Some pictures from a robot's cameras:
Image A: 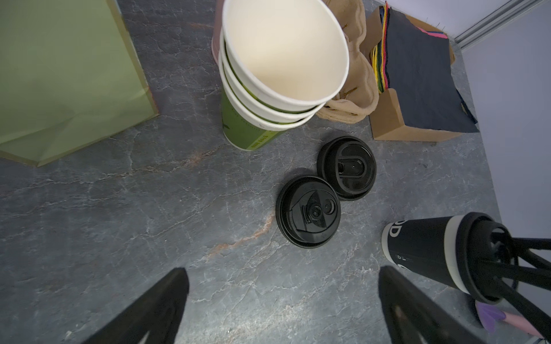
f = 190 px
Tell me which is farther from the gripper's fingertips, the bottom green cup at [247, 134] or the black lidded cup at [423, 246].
the black lidded cup
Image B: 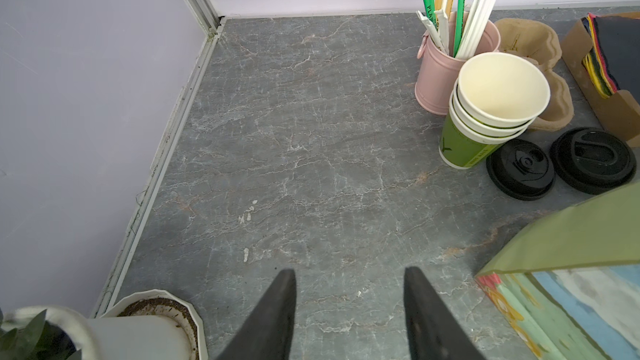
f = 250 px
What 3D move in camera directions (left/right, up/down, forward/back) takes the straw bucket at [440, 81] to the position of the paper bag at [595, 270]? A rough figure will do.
0 in to the right, 6 in down, 9 in back
